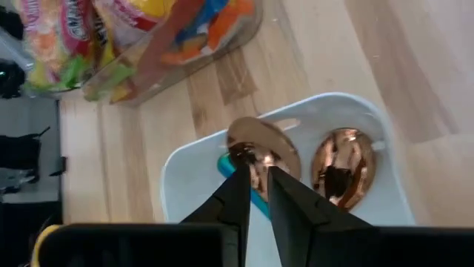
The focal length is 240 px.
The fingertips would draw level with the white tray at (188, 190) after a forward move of 0.06 m.
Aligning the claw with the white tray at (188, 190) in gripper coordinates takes 0.05 m left and 0.05 m down.
